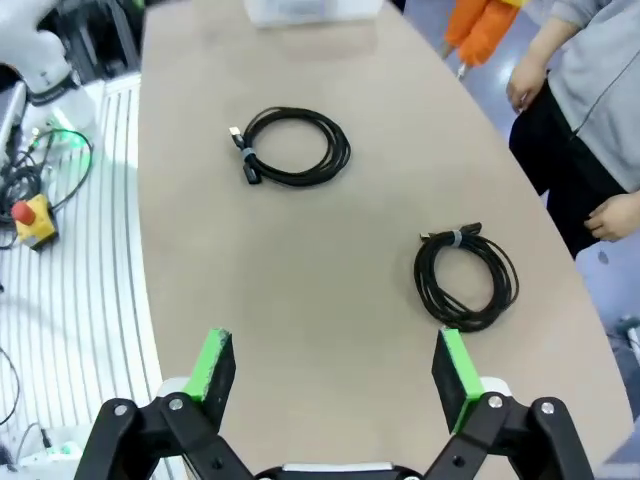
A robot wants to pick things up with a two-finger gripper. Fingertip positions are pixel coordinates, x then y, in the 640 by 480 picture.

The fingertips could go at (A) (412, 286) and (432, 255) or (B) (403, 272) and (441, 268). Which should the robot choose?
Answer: B

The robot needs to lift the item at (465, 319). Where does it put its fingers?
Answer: [[443, 266], [444, 222]]

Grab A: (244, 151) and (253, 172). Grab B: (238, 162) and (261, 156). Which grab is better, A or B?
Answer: B

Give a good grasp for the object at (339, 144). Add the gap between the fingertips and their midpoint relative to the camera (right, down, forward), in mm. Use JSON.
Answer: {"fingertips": [[267, 195], [305, 162]], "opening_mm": 75, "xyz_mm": [-47, -95, 491]}

